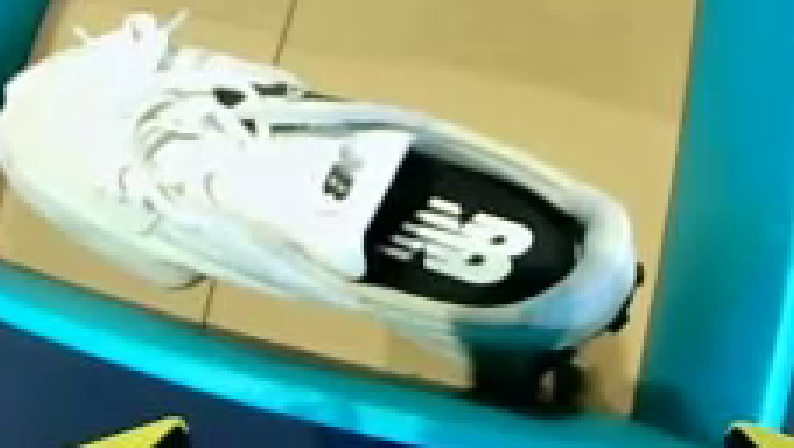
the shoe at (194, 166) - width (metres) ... 0.072
